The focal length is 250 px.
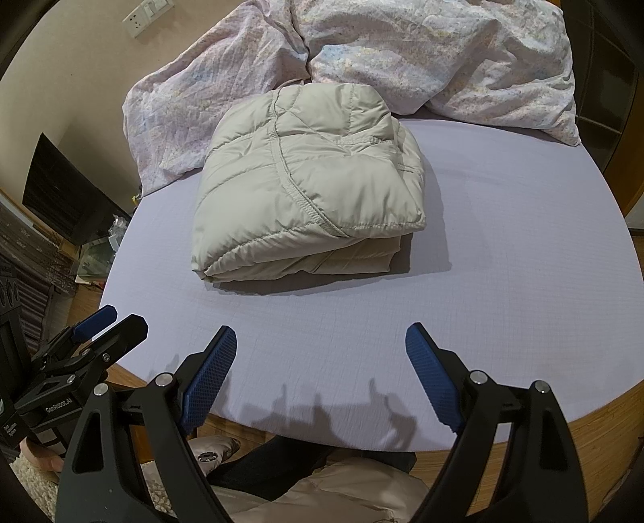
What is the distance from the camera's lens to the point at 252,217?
241 mm

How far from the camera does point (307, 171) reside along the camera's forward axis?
236 millimetres

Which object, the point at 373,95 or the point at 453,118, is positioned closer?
the point at 373,95

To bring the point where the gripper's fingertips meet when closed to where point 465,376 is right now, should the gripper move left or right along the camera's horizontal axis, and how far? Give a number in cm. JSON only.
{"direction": "right", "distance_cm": 4.8}

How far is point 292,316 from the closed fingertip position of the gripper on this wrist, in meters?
0.179

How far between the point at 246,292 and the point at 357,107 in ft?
0.953

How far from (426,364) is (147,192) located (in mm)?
796

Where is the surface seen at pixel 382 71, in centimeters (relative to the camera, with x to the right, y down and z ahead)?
(11.0, -33.7, 33.9)

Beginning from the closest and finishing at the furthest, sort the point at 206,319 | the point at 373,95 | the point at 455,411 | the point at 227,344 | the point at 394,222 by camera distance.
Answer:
the point at 455,411
the point at 227,344
the point at 394,222
the point at 373,95
the point at 206,319

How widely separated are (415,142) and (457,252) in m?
0.163

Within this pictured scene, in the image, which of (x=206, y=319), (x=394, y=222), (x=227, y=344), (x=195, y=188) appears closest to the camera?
(x=227, y=344)

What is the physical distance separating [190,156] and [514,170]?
2.257 feet

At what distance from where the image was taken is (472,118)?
35.3 centimetres

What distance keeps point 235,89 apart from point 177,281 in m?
0.403

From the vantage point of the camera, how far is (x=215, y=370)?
8.9 cm

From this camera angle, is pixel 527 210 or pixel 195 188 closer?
pixel 527 210

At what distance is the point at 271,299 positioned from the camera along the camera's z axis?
1.053ft

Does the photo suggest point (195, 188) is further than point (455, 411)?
Yes

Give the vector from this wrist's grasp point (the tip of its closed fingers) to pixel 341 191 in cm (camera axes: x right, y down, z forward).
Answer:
(1.7, -10.0, 9.2)

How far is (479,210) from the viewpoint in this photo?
11.38 inches

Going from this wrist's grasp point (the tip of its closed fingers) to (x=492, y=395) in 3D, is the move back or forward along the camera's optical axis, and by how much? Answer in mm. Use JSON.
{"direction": "back", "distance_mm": 73}

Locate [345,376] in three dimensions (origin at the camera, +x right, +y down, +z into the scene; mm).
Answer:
(27, 127, 250)

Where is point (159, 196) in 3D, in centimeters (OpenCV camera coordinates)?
(-44.8, -17.8, 56.6)

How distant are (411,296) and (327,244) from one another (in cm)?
11.6

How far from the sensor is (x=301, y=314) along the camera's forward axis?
300 mm

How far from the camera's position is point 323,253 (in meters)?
0.283

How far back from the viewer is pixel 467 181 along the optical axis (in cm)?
31.5
